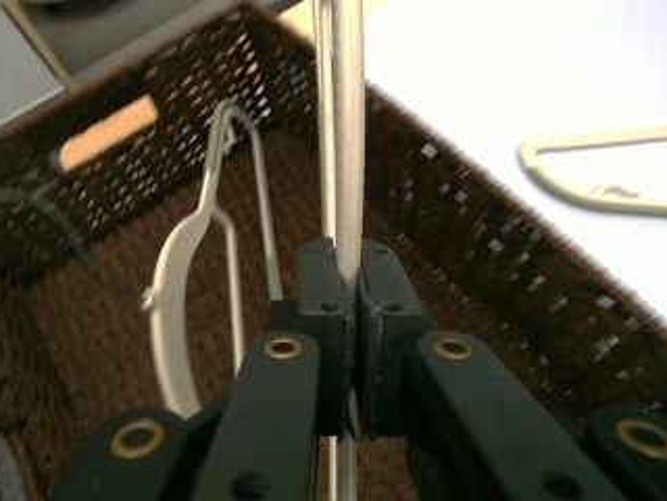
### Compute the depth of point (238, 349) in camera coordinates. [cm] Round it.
31 centimeters

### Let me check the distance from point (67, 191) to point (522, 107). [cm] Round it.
37 centimeters

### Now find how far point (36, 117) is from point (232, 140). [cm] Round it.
15 centimeters

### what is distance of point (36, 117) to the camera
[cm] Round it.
27 centimeters

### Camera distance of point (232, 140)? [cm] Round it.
38 centimeters

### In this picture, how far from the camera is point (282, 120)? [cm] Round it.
38 centimeters

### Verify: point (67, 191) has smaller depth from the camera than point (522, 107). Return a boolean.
True

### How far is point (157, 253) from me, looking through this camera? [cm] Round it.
35 centimeters

